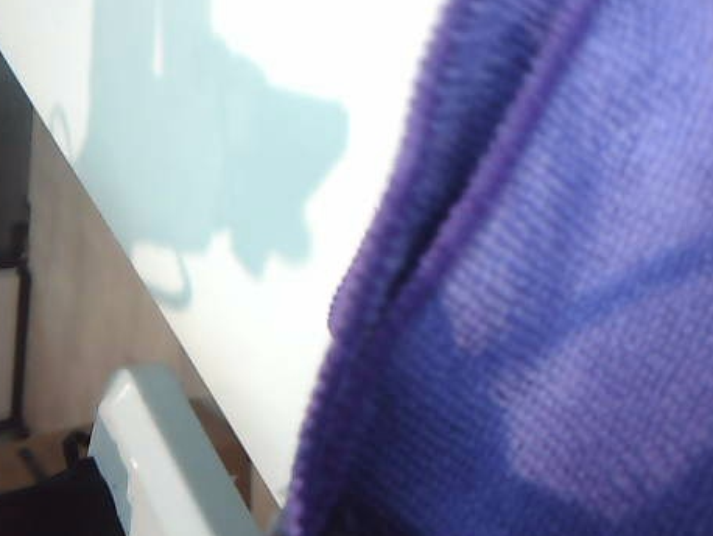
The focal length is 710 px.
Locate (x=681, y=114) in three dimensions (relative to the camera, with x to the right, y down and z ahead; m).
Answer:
(0.060, -0.028, 0.128)

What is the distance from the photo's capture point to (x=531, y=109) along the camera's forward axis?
0.15 metres

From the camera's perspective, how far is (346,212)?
0.602ft

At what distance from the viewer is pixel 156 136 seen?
273mm

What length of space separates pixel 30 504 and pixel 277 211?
0.23m

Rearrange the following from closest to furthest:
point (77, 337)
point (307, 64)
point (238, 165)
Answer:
point (307, 64), point (238, 165), point (77, 337)

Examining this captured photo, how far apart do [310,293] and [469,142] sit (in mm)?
68

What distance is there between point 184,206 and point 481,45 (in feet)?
0.47

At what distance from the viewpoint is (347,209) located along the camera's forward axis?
0.602ft

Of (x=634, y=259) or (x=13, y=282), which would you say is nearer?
(x=634, y=259)

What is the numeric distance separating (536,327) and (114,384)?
0.27 meters

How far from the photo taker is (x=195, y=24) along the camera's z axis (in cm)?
23.9

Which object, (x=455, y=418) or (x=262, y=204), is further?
(x=262, y=204)

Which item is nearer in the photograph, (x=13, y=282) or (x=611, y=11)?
(x=611, y=11)

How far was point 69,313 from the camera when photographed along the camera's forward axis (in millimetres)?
2687

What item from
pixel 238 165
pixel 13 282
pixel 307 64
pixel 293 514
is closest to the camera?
pixel 293 514

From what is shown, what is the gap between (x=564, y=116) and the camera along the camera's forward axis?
14.6 centimetres

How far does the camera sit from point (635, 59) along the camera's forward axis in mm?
135

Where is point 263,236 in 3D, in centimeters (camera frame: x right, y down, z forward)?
(-2.8, -1.0, 21.8)

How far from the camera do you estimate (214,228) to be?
0.802 feet

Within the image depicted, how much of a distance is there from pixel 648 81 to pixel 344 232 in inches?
3.28

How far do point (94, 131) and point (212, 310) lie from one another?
12.7cm

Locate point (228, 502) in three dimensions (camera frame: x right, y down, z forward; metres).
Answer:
(-0.054, 0.098, 0.307)
